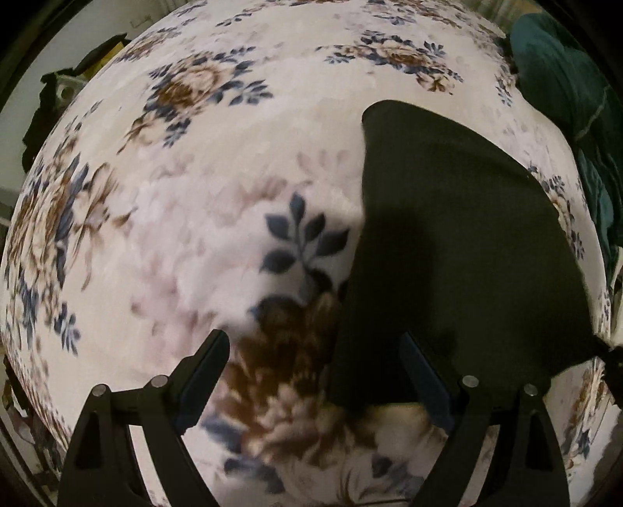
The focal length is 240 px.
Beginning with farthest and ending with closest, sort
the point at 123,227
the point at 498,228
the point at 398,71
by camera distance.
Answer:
the point at 398,71 > the point at 123,227 > the point at 498,228

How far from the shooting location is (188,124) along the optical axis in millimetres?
194

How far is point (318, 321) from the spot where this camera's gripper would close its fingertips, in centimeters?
4.0

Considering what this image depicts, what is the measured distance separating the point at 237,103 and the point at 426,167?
0.664ft

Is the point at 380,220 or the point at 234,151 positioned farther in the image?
the point at 234,151

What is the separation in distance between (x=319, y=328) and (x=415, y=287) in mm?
74

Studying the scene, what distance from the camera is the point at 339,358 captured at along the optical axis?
0.14 meters

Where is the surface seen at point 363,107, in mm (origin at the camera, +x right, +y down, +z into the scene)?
(55, -171, 216)

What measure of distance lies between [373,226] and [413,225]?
0.091 ft

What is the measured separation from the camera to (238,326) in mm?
163

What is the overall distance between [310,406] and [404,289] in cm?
10.9

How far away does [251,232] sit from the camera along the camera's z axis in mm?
178

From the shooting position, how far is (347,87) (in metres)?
0.22

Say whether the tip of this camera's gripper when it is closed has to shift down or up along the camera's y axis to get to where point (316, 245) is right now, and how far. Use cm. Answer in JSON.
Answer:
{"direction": "up", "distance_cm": 4.8}

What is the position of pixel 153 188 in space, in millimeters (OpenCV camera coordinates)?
(-151, -70, 177)

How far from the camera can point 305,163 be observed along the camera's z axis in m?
0.20

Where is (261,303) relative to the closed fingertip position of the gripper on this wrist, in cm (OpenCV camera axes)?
(-3.8, -0.5, 3.8)

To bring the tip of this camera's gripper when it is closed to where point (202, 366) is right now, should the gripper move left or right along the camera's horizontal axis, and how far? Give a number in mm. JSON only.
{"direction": "left", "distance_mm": 43}

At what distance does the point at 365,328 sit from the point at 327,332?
0.126ft

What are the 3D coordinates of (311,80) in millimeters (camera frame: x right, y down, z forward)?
(-2, -217, 220)

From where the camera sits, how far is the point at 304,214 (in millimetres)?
185

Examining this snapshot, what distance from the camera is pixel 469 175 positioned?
15.3 cm

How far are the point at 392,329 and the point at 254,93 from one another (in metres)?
0.27

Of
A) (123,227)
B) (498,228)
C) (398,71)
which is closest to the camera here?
(498,228)

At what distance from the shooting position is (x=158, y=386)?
60mm

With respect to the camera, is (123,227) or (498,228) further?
(123,227)
